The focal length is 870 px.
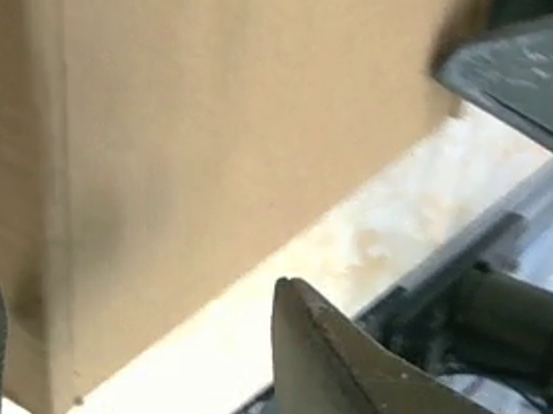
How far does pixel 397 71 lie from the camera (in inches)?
9.34

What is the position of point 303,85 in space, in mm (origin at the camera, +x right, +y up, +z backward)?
(5, 27, -195)

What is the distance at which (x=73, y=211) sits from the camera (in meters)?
0.142

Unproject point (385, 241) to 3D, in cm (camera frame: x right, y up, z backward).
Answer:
(5.0, -1.6, -43.1)

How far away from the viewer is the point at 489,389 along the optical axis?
542 mm

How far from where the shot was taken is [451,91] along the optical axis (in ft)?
0.849

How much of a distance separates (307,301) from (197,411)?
0.650ft

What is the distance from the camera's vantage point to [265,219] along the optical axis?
20.2 centimetres

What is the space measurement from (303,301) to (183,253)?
0.048 m

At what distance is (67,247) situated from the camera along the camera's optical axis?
144 millimetres

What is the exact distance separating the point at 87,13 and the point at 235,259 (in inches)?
3.24

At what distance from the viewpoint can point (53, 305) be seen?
146 millimetres

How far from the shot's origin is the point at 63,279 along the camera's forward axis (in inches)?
5.73

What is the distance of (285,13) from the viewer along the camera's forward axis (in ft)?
0.584

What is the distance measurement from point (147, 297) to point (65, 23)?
0.209ft

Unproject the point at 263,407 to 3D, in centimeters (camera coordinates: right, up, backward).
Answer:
(-0.7, -8.4, -36.9)
